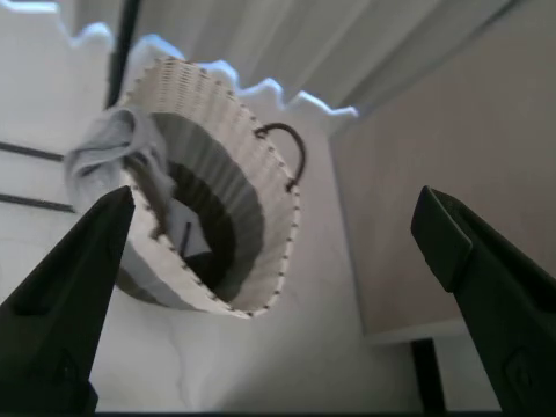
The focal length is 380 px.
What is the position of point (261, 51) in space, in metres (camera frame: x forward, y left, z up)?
(1.267, 0.058, 0.533)

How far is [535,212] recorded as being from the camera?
92.4cm

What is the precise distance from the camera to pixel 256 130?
77.2 cm

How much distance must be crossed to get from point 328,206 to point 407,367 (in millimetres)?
612

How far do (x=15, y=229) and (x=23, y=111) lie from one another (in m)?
0.350

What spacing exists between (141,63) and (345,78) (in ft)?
2.456

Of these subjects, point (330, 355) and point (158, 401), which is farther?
point (330, 355)

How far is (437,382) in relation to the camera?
1.245 meters

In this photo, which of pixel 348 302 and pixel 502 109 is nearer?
pixel 502 109

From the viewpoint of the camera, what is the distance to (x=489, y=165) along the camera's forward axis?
3.384 ft

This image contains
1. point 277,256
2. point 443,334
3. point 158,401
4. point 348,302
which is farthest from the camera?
point 348,302

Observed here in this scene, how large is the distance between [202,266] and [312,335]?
41.2 cm

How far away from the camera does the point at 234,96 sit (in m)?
0.767

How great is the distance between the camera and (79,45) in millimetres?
1144

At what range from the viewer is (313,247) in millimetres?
1285

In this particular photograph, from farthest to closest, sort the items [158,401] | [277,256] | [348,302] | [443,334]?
[348,302] → [443,334] → [158,401] → [277,256]

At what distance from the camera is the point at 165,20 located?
1.195m

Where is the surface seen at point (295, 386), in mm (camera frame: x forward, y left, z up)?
(1080, -51, -512)

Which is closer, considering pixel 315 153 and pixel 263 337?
pixel 263 337

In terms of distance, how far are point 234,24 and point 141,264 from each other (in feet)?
2.937

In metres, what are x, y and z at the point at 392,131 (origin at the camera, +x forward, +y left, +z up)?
(1.323, -0.390, 0.265)

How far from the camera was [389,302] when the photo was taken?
1192 millimetres

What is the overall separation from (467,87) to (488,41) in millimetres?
133
